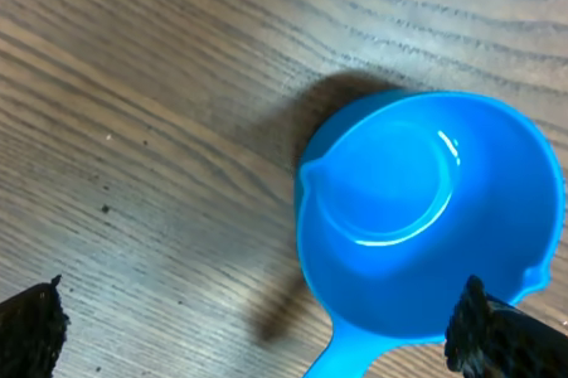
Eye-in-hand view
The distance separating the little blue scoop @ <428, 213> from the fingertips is 4.3 inches.
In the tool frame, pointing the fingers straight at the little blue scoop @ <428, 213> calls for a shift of 2.8 inches to the right and 1.0 inches down.
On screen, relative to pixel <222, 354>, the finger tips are higher.
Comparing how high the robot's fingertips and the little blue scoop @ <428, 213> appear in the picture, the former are lower.
